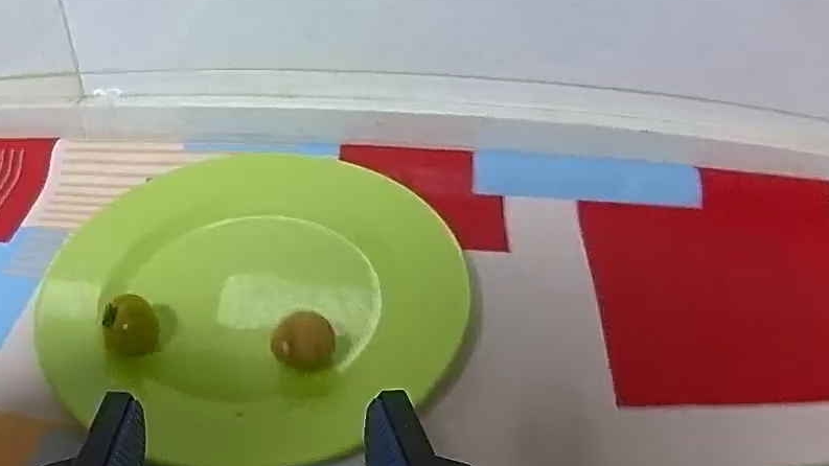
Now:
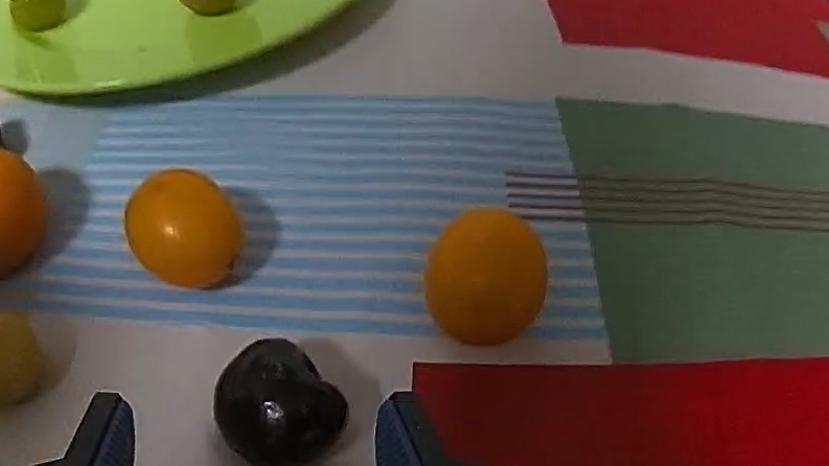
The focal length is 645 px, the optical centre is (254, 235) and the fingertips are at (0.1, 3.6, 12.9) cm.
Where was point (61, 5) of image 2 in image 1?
[154, 336]
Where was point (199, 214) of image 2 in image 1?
out of view
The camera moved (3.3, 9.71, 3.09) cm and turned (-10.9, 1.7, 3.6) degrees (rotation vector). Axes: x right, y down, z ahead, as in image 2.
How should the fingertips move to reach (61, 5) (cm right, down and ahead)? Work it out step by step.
Match in image 1: (154, 336)
Lens distortion: too large to triangulate
Depth by eye ≈ 26.9 cm
Right of the camera ≈ -8.7 cm
Down from the camera ≈ -10.4 cm
From the fingertips = (right, down, depth) - fingertips = (-8.7, -10.4, 26.9) - (0.1, 3.6, 12.9) = (-8.8, -14.0, 14.0) cm
Between the fingers? no
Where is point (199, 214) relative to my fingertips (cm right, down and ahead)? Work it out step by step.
Match in image 1: out of view, so can't triangulate
Depth by eye ≈ 16.6 cm
Right of the camera = (x - centre x) × depth / focal length = (199 - 254) × 16.6 / 645 = -1.4 cm
Down from the camera = (y - centre y) × depth / focal length = (214 - 235) × 16.6 / 645 = -0.5 cm
From the fingertips = (right, down, depth) - fingertips = (-1.4, -0.5, 16.6) - (0.1, 3.6, 12.9) = (-1.5, -4.1, 3.7) cm
Between the fingers? no
